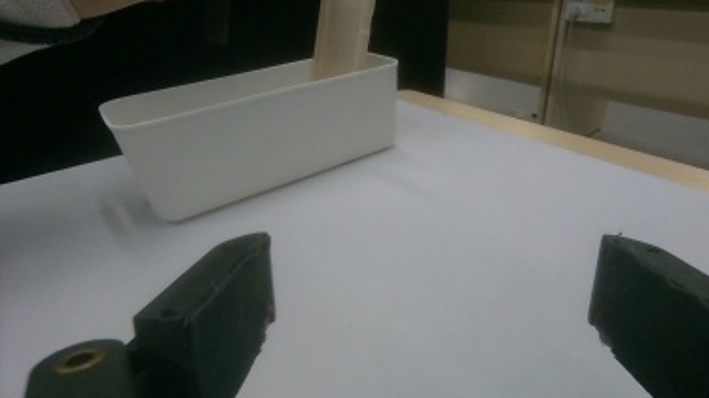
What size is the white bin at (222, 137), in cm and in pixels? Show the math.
Real size ≈ 25.8 cm
Opposite edges: (130, 162), (394, 108)
Size in the image = √((394 − 130)² + (162 − 108)²) = 269 px
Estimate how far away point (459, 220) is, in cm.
35.7
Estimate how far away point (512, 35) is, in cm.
171.9
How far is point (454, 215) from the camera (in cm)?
36.5
